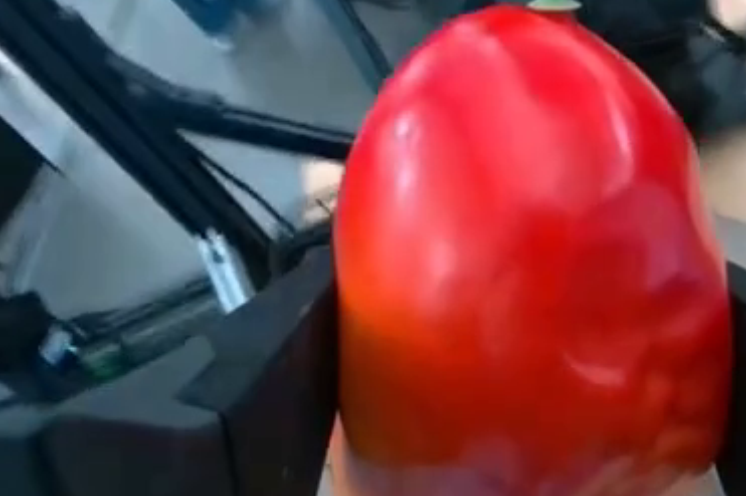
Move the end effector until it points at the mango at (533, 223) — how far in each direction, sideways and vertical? 0 millimetres right, 24 millimetres up
